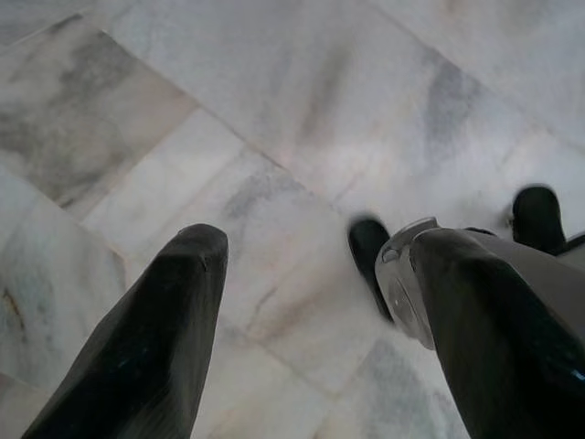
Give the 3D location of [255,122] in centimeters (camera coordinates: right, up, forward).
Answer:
(-7.2, 17.3, 65.4)

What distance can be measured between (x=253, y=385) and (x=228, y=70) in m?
0.569

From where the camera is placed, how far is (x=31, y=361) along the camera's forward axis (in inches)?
28.37

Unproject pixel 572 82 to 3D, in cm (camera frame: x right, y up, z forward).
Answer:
(46.5, 23.0, 61.7)

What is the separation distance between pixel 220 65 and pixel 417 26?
1.148ft

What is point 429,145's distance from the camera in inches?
25.12

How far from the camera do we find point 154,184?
26.66 inches

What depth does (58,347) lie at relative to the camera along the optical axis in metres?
0.712

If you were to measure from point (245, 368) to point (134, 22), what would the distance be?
667mm

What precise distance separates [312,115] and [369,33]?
6.76 inches

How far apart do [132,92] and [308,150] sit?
1.136ft

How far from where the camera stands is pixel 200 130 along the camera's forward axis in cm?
66.5

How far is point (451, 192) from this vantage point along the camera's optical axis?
63.7cm

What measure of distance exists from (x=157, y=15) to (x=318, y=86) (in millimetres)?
327

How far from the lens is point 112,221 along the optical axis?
27.10 inches

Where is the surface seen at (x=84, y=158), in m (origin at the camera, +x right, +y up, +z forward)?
(-0.399, 0.115, 0.693)

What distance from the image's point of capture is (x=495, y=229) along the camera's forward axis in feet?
2.036

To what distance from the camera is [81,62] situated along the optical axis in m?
0.691
